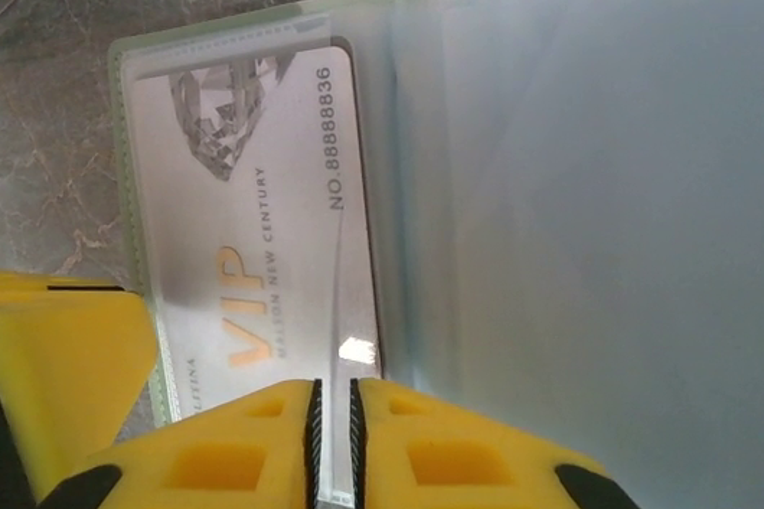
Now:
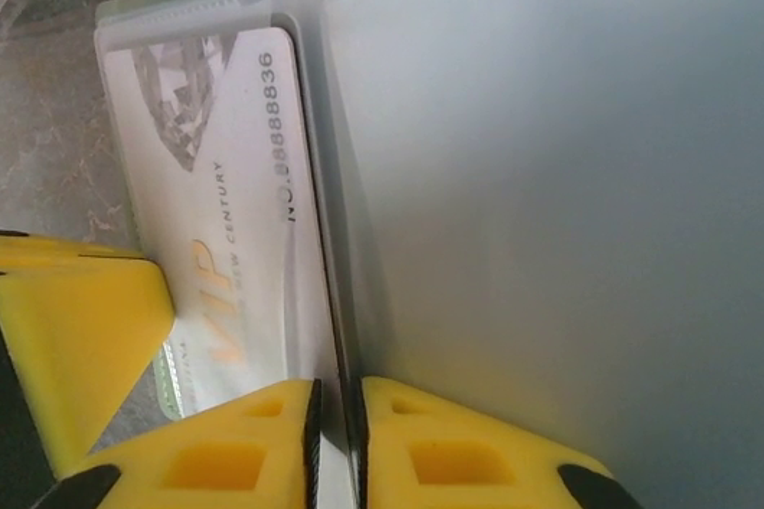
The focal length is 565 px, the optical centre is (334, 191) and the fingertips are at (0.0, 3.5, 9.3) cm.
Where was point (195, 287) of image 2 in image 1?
[216, 294]
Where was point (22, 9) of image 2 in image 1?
[1, 35]
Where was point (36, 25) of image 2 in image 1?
[22, 50]
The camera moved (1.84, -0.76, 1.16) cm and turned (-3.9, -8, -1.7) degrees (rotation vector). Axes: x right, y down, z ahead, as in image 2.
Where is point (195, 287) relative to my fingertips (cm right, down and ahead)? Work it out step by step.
Same point in image 1: (216, 294)
Lens distortion: small
With the camera's turn undone = (216, 294) rotated by (3.9, 8, 1.7) degrees = (295, 251)
Parallax in x = 295 - 195 = 100 px
Pixels from centre = 295 - 334 = -39 px
Depth = (focal length × move right - pixels from centre × move ahead) / parallax = (565 × 1.84 - (-39) × 1.16) / 100 = (1039.6 - (-45.24)) / 100 = 1084.84 / 100 = 10.8 cm
Right of the camera = (x - centre x) × depth / focal length = (195 - 334) × 10.8 / 565 = -2.7 cm
Down from the camera = (y - centre y) × depth / focal length = (287 - 191) × 10.8 / 565 = 1.8 cm
Offset = (right, down, depth) - fingertips = (-2.7, 1.8, 10.8) - (0.0, 3.5, 9.3) = (-2.7, -1.7, 1.5) cm
Between the fingers? no
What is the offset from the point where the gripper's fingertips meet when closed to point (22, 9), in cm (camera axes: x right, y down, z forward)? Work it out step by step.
Same point in image 1: (1, 35)
Lens distortion: small
With the camera's turn undone = (1, 35) rotated by (3.9, 8, 1.7) degrees = (99, -3)
Parallax in x = 99 - 22 = 77 px
Pixels from centre = 99 - 334 = -235 px
Depth = (focal length × move right - pixels from centre × move ahead) / parallax = (565 × 1.84 - (-235) × 1.16) / 77 = (1039.6 - (-272.6)) / 77 = 1312.2 / 77 = 17.0 cm
Right of the camera = (x - centre x) × depth / focal length = (22 - 334) × 17.0 / 565 = -9.4 cm
Down from the camera = (y - centre y) × depth / focal length = (9 - 191) × 17.0 / 565 = -5.5 cm
Offset = (right, down, depth) - fingertips = (-9.4, -5.5, 17.0) - (0.0, 3.5, 9.3) = (-9.4, -9.0, 7.7) cm
Between the fingers? no
